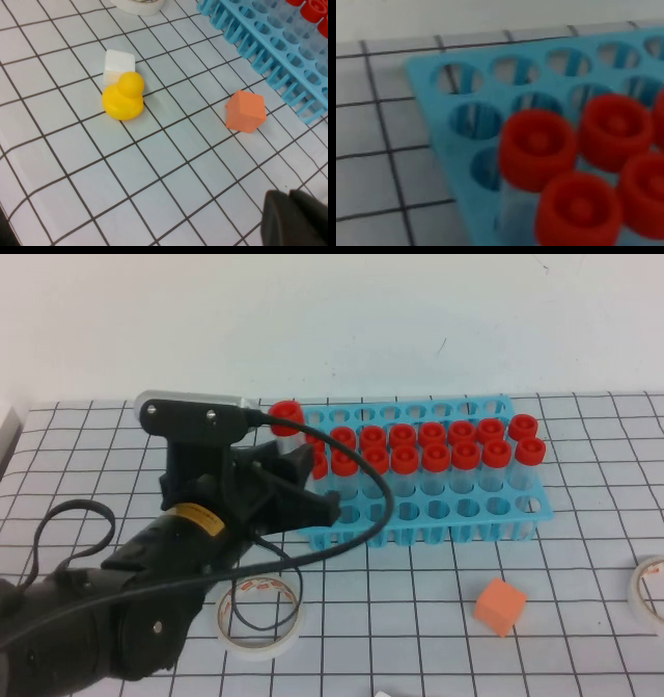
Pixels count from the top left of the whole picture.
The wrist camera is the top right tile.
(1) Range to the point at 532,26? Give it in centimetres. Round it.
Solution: 50 cm
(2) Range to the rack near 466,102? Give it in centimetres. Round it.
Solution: 36 cm
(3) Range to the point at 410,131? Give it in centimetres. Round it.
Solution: 44 cm
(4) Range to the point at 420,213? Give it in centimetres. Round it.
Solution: 39 cm
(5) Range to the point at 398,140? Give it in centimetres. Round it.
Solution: 43 cm
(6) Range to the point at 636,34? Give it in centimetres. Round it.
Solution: 42 cm
